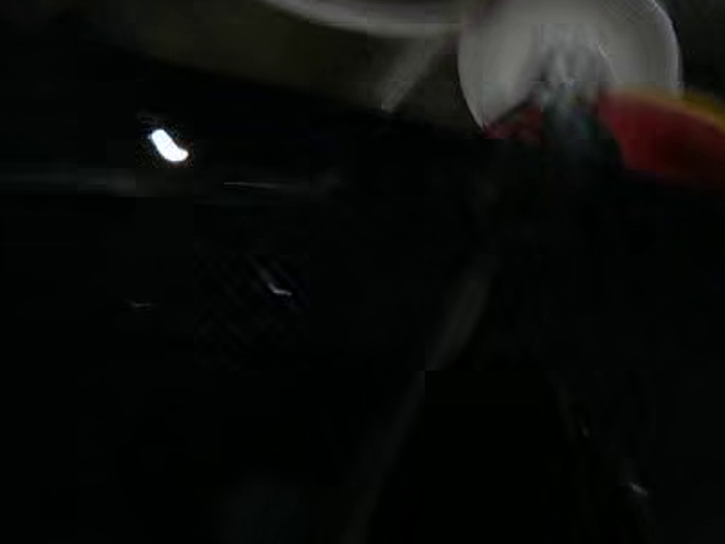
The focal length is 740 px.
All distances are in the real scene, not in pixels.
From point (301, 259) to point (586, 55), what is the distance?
0.420 meters

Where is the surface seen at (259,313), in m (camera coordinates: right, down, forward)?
(-0.017, 0.006, 0.119)

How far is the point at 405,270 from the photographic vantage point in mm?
118

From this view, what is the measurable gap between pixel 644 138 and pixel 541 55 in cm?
9.1

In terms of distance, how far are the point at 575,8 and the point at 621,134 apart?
0.324 feet

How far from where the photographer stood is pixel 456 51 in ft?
1.624

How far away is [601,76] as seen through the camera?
1.575ft

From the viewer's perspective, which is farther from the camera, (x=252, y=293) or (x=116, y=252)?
(x=116, y=252)

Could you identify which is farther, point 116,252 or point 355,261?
point 116,252

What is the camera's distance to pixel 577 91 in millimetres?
466

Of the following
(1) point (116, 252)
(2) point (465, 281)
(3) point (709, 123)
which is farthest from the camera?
(3) point (709, 123)

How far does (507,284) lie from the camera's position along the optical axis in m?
0.113

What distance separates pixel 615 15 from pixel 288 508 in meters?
0.480

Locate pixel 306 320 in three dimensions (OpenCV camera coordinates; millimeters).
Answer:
(-9, 7, 116)

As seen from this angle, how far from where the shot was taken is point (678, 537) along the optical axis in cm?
8.4

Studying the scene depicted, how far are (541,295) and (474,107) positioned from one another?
1.279ft

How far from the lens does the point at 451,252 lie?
120 millimetres

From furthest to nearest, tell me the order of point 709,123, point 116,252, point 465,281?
1. point 709,123
2. point 116,252
3. point 465,281

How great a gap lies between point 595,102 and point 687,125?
6.3cm

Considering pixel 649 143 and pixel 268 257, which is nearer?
pixel 268 257

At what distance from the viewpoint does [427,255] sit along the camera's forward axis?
0.393 feet

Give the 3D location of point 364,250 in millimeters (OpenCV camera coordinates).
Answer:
(0, -4, 124)

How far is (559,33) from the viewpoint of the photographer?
0.483 meters
